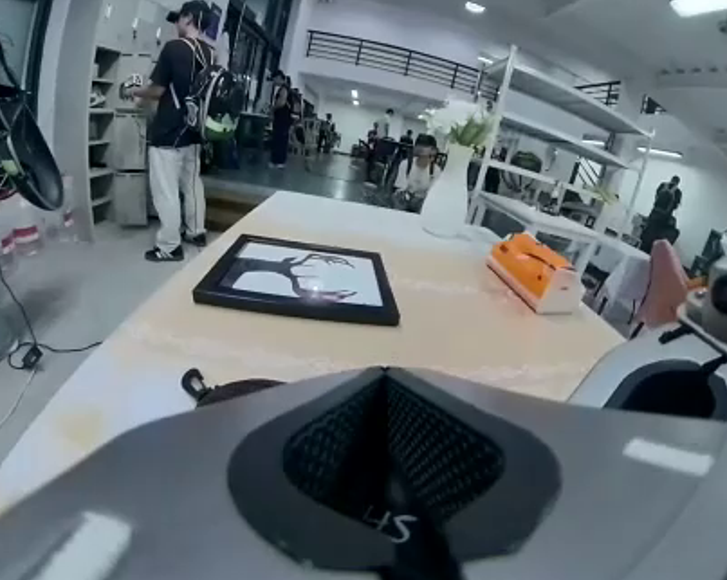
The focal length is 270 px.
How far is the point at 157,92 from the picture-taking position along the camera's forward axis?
1.081 meters

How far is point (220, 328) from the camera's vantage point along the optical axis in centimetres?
23.2

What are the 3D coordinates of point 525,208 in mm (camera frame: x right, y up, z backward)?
(1115, 532, -1616)

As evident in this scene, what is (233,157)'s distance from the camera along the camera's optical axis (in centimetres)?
309.4

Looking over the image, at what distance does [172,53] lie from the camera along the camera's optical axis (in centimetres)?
97.7

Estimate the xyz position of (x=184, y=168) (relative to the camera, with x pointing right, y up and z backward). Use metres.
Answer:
(-1.178, 0.739, -1.489)

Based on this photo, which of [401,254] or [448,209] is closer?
[401,254]

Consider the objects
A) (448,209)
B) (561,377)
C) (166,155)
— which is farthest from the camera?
(166,155)

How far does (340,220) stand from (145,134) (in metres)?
2.085

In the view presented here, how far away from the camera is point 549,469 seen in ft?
0.160

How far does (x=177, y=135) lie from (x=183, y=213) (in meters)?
0.587

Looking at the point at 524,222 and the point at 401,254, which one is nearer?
the point at 401,254

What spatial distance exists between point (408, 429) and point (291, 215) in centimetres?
48.8

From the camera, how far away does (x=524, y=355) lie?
0.880 feet

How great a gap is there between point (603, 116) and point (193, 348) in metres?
3.405

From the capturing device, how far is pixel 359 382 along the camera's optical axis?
101mm

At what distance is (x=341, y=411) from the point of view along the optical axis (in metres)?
0.088

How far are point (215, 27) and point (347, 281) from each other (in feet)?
13.830

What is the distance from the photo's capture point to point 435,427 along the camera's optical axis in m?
0.082

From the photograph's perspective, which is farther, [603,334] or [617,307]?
[617,307]

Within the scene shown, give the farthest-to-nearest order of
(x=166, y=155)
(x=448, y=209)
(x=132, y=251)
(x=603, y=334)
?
(x=132, y=251), (x=166, y=155), (x=448, y=209), (x=603, y=334)

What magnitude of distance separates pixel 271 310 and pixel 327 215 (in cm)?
34.3

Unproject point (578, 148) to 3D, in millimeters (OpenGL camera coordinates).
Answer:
(2088, 1295, -1940)
